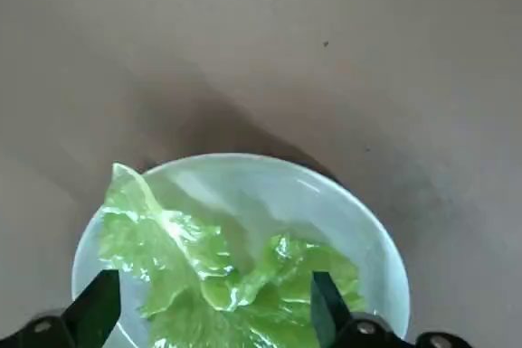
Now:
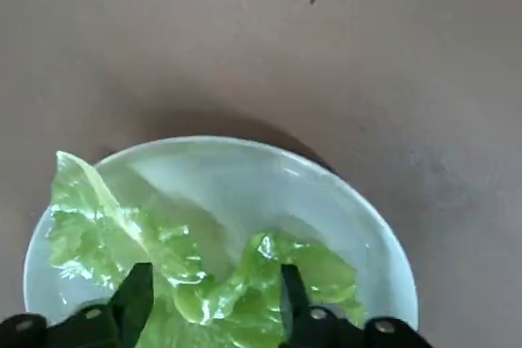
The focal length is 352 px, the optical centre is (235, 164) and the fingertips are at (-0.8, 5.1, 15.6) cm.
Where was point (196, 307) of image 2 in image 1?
[224, 295]
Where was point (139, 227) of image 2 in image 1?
[180, 227]
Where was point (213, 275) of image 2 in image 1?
[238, 269]
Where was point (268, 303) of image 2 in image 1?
[282, 295]
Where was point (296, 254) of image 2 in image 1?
[307, 254]
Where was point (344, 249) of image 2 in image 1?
[347, 249]
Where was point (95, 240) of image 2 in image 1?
[137, 239]
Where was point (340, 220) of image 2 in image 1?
[345, 225]
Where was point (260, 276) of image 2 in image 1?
[276, 272]
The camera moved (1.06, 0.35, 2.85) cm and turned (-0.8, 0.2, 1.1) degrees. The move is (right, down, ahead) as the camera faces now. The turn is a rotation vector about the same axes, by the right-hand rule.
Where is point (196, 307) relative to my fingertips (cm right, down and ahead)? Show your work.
In image 1: (224, 295)
Lens distortion: small
With the camera's turn undone = (224, 295) rotated by (0.8, -0.2, -1.1) degrees = (225, 290)
Shift in x = 225 - 196 = 29 px
Pixels from centre = 225 - 235 = -10 px
Depth = (focal length * move right - pixels from centre * move ahead) / shift = (352 * 1.06 - (-10) * 2.85) / 29 = (373.12 - (-28.5)) / 29 = 401.62 / 29 = 13.8 cm
Right of the camera = (x - centre x) * depth / focal length = (196 - 235) * 13.8 / 352 = -1.5 cm
Down from the camera = (y - centre y) * depth / focal length = (307 - 164) * 13.8 / 352 = 5.6 cm
Offset = (right, down, depth) - fingertips = (-1.5, 5.6, 13.8) - (-0.8, 5.1, 15.6) = (-0.7, 0.5, -1.8) cm
Is that point where the fingertips would close? yes
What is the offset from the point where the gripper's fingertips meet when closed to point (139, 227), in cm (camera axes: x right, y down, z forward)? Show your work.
In image 1: (180, 227)
Lens distortion: small
With the camera's turn undone = (180, 227) rotated by (0.8, -0.2, -1.1) degrees = (180, 223)
Shift in x = 180 - 139 = 41 px
Pixels from centre = 180 - 235 = -55 px
Depth = (focal length * move right - pixels from centre * move ahead) / shift = (352 * 1.06 - (-55) * 2.85) / 41 = (373.12 - (-156.75)) / 41 = 529.87 / 41 = 12.9 cm
Right of the camera = (x - centre x) * depth / focal length = (139 - 235) * 12.9 / 352 = -3.5 cm
Down from the camera = (y - centre y) * depth / focal length = (227 - 164) * 12.9 / 352 = 2.3 cm
Offset = (right, down, depth) - fingertips = (-3.5, 2.3, 12.9) - (-0.8, 5.1, 15.6) = (-2.7, -2.8, -2.7) cm
Is that point where the fingertips would close? no
